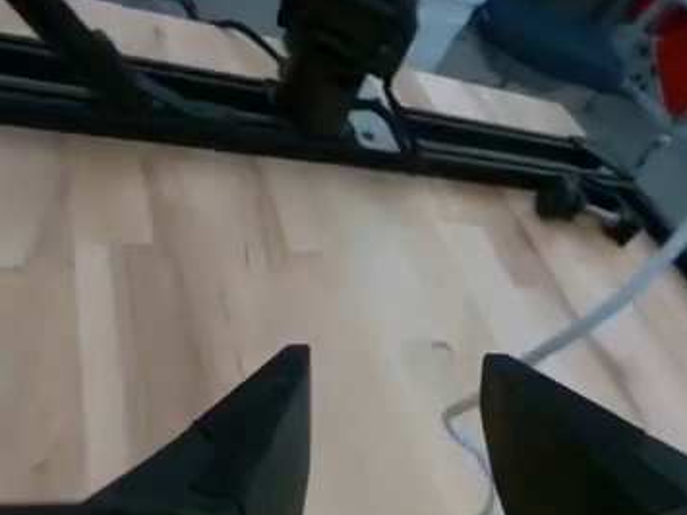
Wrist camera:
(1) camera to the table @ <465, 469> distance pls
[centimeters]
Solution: 33.5 centimetres.
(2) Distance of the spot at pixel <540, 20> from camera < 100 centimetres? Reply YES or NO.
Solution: NO.
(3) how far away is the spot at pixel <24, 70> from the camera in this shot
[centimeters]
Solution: 40.4 centimetres.
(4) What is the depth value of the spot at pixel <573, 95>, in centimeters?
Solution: 303.4 centimetres.
